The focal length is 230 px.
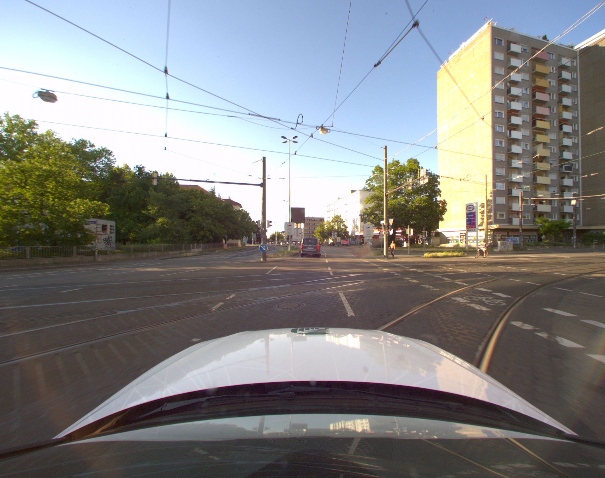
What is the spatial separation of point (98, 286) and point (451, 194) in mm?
60970

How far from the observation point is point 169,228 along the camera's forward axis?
32.0 m

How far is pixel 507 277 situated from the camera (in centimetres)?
978

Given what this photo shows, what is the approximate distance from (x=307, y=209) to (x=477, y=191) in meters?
36.1

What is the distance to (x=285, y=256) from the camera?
2333 centimetres

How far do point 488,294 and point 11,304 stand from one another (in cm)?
1271

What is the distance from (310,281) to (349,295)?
271cm

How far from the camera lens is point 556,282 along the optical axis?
8430 millimetres

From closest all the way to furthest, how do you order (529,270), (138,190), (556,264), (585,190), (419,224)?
(529,270) → (556,264) → (419,224) → (138,190) → (585,190)

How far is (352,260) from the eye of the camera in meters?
20.2

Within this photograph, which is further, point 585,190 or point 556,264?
point 585,190

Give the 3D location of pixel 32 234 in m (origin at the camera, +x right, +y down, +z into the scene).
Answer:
(-19.39, -0.33, 17.10)

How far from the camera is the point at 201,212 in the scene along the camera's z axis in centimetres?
4314

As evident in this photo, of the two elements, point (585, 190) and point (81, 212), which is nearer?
point (81, 212)

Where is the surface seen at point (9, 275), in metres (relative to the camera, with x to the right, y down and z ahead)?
(-15.32, 1.88, 12.47)

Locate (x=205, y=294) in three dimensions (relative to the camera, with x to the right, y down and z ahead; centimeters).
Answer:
(-296, 167, 718)

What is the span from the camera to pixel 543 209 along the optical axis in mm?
45134

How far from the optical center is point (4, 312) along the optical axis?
211 inches

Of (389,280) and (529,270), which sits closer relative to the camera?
(389,280)

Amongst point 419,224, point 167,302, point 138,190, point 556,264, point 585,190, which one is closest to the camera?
point 167,302

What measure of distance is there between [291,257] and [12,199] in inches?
832

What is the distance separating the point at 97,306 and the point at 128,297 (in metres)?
0.92

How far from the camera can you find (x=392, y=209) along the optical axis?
3498cm
